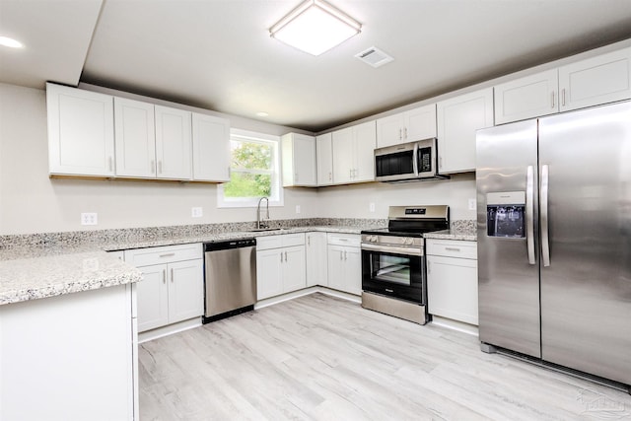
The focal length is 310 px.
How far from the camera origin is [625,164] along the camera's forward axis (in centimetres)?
186

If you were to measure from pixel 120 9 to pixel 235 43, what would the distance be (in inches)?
28.4

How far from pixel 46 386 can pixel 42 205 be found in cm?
211

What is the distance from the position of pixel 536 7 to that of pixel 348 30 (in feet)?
3.91

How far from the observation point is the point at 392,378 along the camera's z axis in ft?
6.95

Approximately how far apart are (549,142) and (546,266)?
2.82ft

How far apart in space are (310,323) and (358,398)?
1.25 m

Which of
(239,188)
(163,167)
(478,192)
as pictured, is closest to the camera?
(478,192)

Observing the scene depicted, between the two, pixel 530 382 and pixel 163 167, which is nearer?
pixel 530 382

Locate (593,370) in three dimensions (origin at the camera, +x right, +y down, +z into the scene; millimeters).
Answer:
(1792, 1031, 1988)

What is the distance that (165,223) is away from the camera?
338 centimetres

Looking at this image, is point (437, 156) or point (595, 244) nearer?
point (595, 244)

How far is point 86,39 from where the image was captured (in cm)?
195

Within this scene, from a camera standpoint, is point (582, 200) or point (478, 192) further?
point (478, 192)

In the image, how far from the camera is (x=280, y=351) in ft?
8.32

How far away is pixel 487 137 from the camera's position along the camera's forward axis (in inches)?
95.3

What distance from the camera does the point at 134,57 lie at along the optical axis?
246 centimetres

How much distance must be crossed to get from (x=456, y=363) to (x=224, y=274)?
227 centimetres

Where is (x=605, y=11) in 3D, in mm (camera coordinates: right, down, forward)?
(1904, -1306, 2020)

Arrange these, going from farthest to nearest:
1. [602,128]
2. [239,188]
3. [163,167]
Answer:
[239,188]
[163,167]
[602,128]

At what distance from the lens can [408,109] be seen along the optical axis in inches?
144

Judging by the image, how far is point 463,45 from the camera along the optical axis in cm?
241

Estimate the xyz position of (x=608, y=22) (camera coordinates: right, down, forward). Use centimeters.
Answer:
(204, -131, 214)
